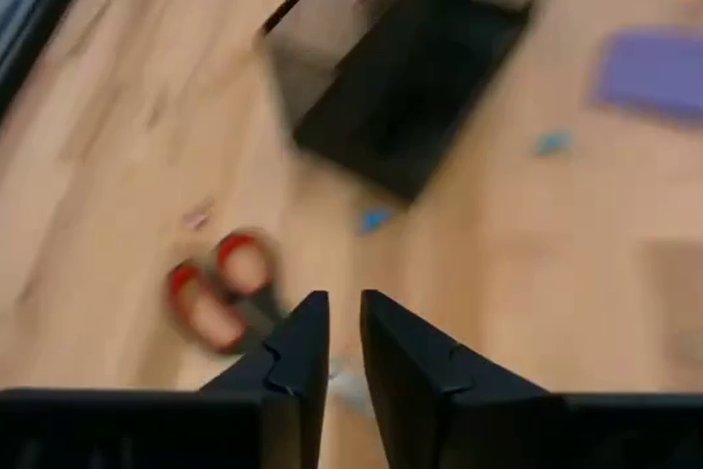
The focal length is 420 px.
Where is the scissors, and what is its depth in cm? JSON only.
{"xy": [220, 295], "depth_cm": 26.8}
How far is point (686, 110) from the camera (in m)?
0.276
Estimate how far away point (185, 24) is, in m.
0.391
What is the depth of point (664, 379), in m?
0.216
